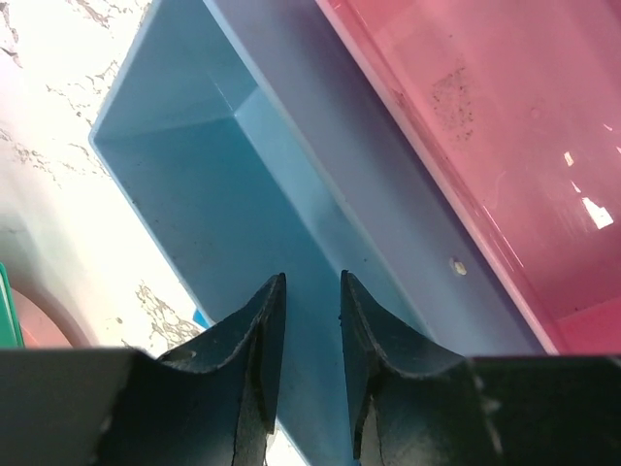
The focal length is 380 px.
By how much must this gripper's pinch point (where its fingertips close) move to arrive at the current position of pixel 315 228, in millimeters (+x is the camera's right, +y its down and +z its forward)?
(1, -21, 41)

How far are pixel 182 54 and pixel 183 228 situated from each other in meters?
0.063

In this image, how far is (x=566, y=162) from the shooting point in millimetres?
144

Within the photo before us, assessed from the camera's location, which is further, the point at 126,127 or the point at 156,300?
the point at 156,300

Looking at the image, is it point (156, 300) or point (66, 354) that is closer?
point (66, 354)

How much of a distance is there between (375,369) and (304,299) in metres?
0.103

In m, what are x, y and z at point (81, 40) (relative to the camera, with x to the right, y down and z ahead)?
(-0.123, -0.102, 0.197)

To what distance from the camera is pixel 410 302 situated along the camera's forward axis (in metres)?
0.102

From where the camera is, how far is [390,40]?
0.152 metres

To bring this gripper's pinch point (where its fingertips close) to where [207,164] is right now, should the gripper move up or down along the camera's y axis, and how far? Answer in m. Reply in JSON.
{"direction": "up", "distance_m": 0.050}

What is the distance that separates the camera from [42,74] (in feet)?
0.693

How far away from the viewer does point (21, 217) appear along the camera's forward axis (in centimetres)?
24.4

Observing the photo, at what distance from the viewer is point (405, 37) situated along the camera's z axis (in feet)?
0.492

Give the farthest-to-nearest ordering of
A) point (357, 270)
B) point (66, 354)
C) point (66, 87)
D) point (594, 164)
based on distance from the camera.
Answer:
point (66, 87), point (357, 270), point (594, 164), point (66, 354)

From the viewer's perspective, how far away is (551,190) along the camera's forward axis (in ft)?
0.487

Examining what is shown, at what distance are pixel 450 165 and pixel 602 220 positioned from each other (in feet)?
0.198

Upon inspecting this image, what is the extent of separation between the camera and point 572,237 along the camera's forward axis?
5.92 inches

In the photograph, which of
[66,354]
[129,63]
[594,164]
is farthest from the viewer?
[594,164]

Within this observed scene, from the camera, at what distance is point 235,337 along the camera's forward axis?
0.086 meters

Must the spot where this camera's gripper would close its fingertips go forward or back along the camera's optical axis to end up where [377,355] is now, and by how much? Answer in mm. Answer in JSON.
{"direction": "back", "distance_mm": 77}

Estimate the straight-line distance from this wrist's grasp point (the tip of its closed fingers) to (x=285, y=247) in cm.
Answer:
3.3

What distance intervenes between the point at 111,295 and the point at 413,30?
0.223 metres

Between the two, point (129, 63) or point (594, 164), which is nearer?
point (129, 63)

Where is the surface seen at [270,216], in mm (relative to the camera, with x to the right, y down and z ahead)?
(-22, -8, 179)

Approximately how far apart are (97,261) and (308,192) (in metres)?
0.144

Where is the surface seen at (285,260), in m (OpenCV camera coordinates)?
(-0.014, 0.012, 0.173)

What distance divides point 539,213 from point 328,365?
10.6cm
